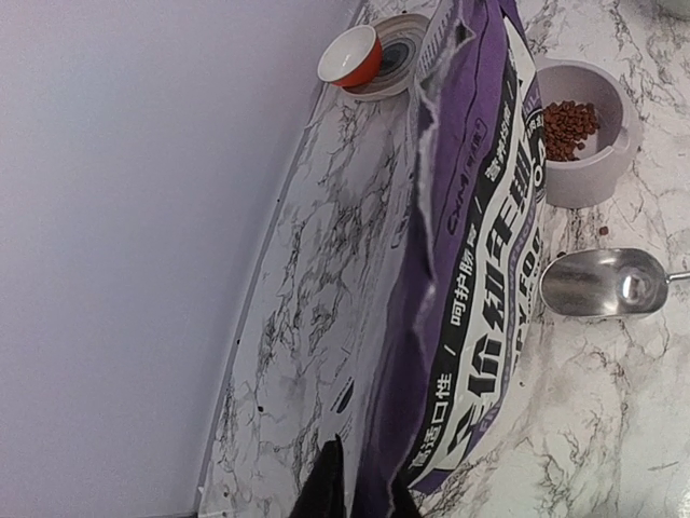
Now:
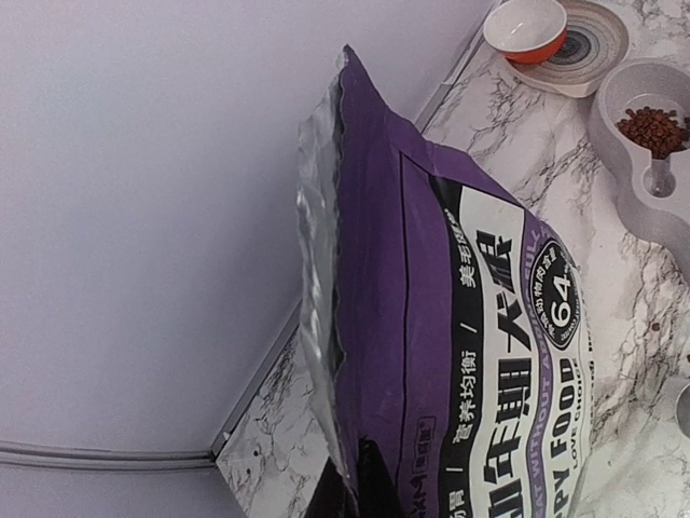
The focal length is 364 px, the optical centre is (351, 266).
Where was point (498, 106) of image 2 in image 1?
[346, 128]
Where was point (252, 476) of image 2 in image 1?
[228, 516]
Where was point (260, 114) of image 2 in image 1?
[153, 188]
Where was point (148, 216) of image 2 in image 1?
[81, 285]
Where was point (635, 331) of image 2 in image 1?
hidden
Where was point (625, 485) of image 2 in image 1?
[548, 399]
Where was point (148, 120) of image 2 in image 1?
[68, 207]
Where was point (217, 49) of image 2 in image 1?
[109, 144]
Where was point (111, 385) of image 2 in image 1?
[80, 448]
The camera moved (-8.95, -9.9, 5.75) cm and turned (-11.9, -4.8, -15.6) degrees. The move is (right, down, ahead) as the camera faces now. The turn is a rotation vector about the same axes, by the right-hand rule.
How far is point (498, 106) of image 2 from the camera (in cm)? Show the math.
In image 1: (346, 128)
Lens distortion: too large to triangulate
Depth ≈ 43.2 cm
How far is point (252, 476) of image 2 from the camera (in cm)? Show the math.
In image 1: (228, 516)
Lens distortion: too large to triangulate
Depth ≈ 51.5 cm
